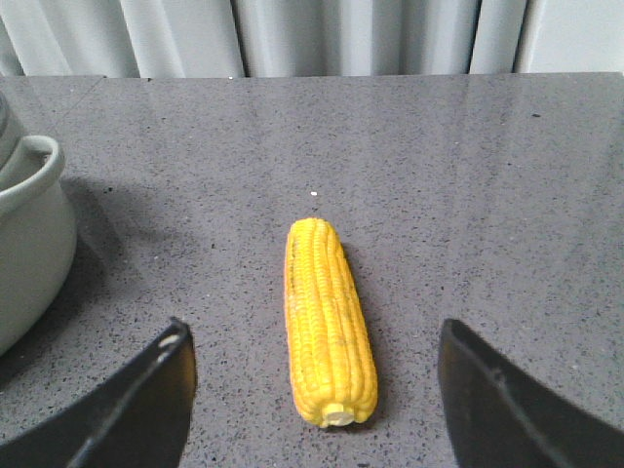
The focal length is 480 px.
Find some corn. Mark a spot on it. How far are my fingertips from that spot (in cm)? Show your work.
Where the fingertips would meet: pixel (318, 353), depth ≈ 11.7 cm
Corn: pixel (332, 366), depth ≈ 26.3 cm
Forward = object depth - fingertip depth = 26.3 - 11.7 = 14.6 cm
Right of the fingertips ≈ 0.9 cm
Down from the fingertips ≈ 4.7 cm
Total distance = √(forward² + right² + down²) = √(14.6² + 0.9² + 4.7²) = 15.4 cm
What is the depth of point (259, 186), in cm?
47.1
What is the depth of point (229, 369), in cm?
32.1
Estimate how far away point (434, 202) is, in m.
0.435
